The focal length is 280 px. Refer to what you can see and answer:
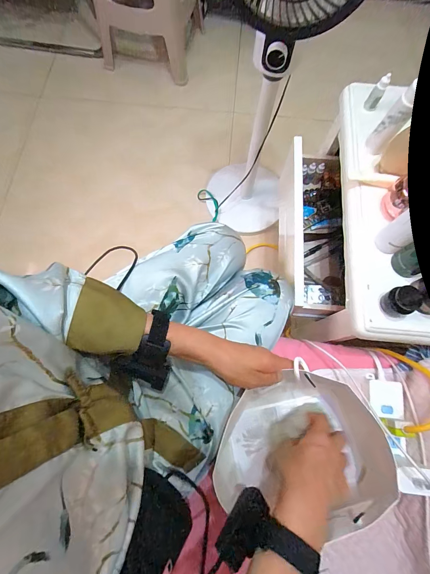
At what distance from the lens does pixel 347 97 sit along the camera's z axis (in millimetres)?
527

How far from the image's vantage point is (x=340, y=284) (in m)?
0.590

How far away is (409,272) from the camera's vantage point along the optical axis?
400 millimetres

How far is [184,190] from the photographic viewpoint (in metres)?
0.998

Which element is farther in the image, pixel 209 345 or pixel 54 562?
pixel 209 345

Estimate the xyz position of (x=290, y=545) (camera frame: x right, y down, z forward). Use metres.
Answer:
(0.075, 0.256, 0.277)

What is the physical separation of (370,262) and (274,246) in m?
0.485

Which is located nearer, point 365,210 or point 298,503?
point 298,503

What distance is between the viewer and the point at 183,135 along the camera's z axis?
3.566 feet

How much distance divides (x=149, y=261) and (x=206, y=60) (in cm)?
118.4

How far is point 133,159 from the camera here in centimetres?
112.8

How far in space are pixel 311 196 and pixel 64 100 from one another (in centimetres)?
117.4

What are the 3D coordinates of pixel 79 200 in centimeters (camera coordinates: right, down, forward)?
(-53.0, -33.8, 109.1)

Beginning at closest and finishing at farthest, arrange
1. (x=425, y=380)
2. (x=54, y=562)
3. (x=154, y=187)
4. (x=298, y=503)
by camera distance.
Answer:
(x=54, y=562) → (x=298, y=503) → (x=425, y=380) → (x=154, y=187)

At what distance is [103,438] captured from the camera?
11.14 inches

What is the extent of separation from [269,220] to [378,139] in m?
0.510

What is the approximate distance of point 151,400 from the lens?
0.390m

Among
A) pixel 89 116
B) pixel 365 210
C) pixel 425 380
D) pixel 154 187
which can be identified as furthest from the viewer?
pixel 89 116

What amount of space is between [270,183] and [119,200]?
0.580 metres

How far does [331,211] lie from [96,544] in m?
0.641

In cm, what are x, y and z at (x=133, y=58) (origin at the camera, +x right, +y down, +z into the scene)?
(-32.0, -90.0, 110.3)

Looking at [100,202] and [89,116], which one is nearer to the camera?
[100,202]

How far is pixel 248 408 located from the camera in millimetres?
472
